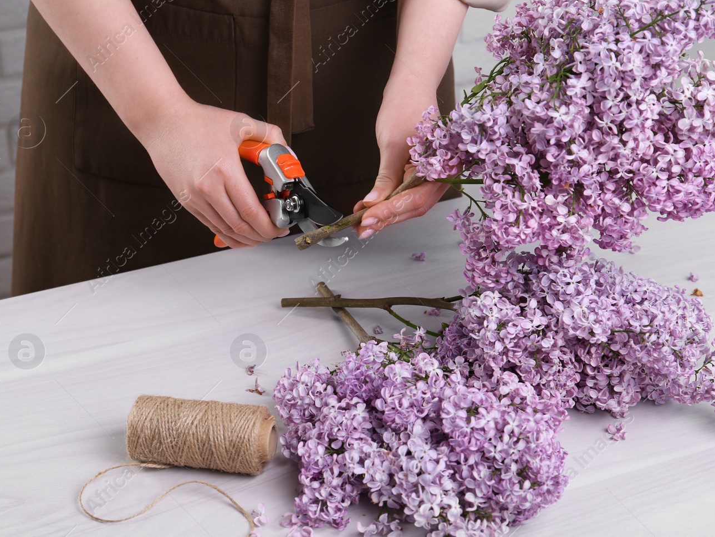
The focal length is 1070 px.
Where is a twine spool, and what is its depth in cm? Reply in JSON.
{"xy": [195, 441], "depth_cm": 76.6}
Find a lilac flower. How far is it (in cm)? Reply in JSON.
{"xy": [606, 122], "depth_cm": 73.6}
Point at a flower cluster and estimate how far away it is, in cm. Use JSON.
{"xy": [599, 338], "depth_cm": 76.7}
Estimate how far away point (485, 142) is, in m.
0.76
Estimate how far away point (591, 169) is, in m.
0.74
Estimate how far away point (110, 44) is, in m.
0.93
